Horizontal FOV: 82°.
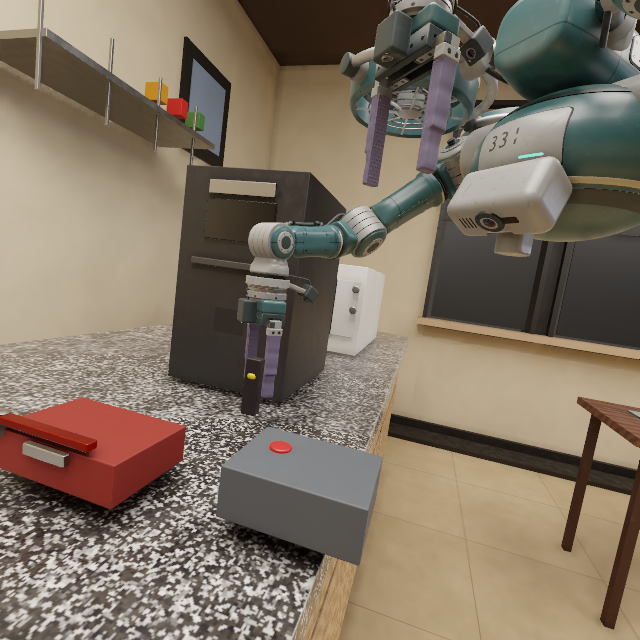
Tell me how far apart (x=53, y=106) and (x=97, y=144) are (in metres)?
0.225

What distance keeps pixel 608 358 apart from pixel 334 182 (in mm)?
2557

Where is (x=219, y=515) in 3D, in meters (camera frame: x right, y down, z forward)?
(-0.109, 0.211, 0.396)

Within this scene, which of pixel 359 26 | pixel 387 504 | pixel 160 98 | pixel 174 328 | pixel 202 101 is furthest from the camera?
pixel 359 26

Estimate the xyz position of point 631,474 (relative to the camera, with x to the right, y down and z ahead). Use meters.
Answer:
(2.302, 1.142, 2.708)

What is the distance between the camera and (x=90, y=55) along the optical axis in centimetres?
160.7

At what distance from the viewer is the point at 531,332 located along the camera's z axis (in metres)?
2.807

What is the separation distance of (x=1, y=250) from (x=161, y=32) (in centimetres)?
143.4

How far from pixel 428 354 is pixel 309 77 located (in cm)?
261.4

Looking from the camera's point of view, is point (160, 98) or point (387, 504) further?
point (387, 504)

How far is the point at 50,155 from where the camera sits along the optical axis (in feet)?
4.967

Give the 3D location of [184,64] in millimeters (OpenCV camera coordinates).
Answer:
(-786, -1483, 2126)

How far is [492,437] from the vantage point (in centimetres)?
297.3

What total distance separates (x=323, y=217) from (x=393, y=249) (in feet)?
7.625

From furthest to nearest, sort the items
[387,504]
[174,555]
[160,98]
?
[387,504]
[160,98]
[174,555]

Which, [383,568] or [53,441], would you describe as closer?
[53,441]

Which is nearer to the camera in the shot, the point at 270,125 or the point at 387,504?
the point at 387,504

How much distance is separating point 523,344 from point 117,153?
2993mm

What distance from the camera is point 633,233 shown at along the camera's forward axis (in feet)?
8.541

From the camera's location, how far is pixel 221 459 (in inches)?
22.22

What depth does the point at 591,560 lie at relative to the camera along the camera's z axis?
70.85 inches

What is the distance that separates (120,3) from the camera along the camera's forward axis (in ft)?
5.585

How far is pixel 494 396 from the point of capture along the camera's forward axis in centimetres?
296.9
